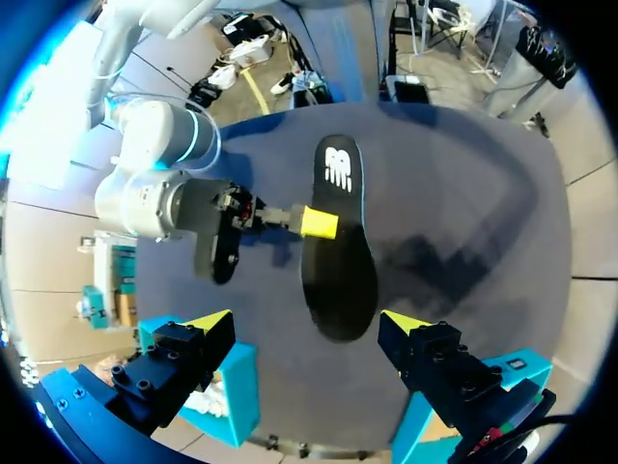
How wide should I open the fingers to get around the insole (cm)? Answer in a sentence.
It measures about 6.6 cm.
